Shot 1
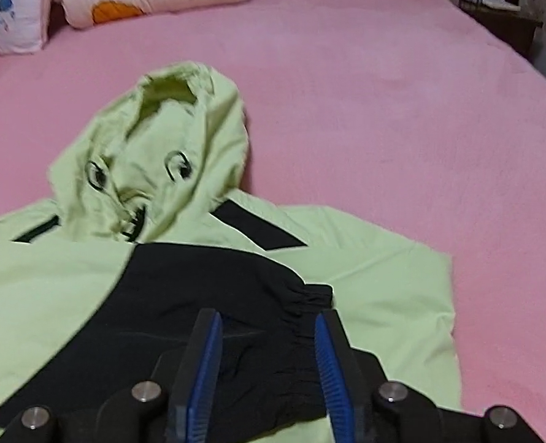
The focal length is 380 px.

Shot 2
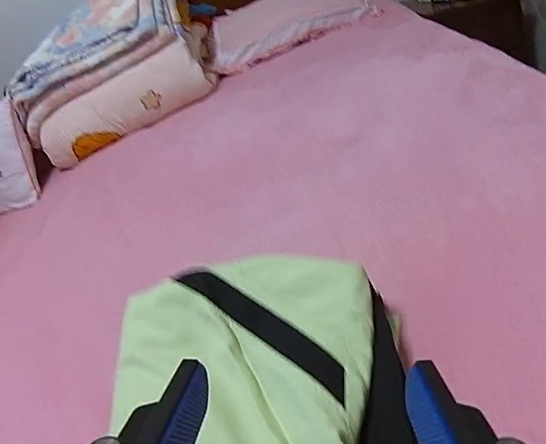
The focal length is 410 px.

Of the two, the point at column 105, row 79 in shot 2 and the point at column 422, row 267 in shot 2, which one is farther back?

point at column 105, row 79 in shot 2

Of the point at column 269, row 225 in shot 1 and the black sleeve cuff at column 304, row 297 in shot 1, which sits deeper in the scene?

point at column 269, row 225 in shot 1

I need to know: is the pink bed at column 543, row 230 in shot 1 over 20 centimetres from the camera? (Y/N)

Y.

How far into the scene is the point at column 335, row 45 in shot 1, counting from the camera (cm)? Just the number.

71.7

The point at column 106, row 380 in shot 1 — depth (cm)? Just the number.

22.8

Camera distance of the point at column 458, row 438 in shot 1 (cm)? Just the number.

6.3

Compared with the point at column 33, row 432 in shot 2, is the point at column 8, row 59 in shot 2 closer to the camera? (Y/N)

N.

